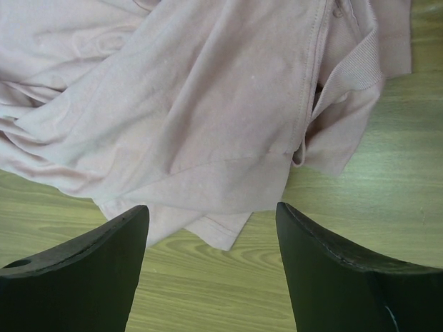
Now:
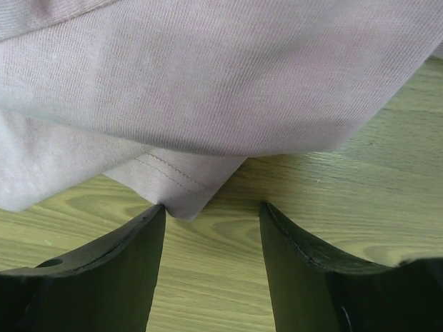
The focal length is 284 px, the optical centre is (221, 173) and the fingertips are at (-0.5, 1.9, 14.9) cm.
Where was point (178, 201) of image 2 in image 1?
[220, 240]
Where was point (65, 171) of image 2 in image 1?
[168, 227]
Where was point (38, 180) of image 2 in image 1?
[156, 232]
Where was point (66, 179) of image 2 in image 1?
[168, 231]
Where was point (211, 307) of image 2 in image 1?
[249, 313]
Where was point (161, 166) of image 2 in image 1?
[211, 222]
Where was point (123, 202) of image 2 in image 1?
[194, 243]
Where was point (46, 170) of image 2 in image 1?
[160, 227]
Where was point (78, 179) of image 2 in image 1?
[173, 231]
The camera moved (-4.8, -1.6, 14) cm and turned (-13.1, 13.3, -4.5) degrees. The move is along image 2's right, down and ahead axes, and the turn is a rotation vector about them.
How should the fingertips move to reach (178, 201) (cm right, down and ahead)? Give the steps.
In image 1: (220, 240)
Lens distortion: small
Without the rotation = (220, 240) rotated by (13.1, -13.3, 4.5) degrees = (151, 172)
Disparity in y = 172 - 201 = -29 px
Pixels from centre = 172 - 173 = -1 px
Depth = (focal length * move down - pixels from centre * move ahead) / disparity = (284 * (-1.6) - (-1) * 14) / (-29) = (-454.4 - (-14)) / (-29) = -440.4 / (-29) = 15.2 cm
Right of the camera = (x - centre x) * depth / focal length = (178 - 221) * 15.2 / 284 = -2.3 cm
Down from the camera = (y - centre y) * depth / focal length = (201 - 173) * 15.2 / 284 = 1.5 cm
From the fingertips = (right, down, depth) - fingertips = (-2.3, 1.5, 15.2) - (-0.5, 1.9, 14.9) = (-1.8, -0.4, 0.3) cm
Is that point where the fingertips would close? maybe
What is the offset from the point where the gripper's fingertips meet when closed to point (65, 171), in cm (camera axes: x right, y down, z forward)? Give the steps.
In image 1: (168, 227)
Lens distortion: small, but the shift is too small to rely on once the turn is undone
Estimated depth ~ 13.4 cm
Right of the camera = (x - centre x) * depth / focal length = (65 - 221) * 13.4 / 284 = -7.4 cm
Down from the camera = (y - centre y) * depth / focal length = (171 - 173) * 13.4 / 284 = -0.1 cm
From the fingertips = (right, down, depth) - fingertips = (-7.4, -0.1, 13.4) - (-0.5, 1.9, 14.9) = (-6.9, -2.0, -1.5) cm
Is that point where the fingertips would close? no
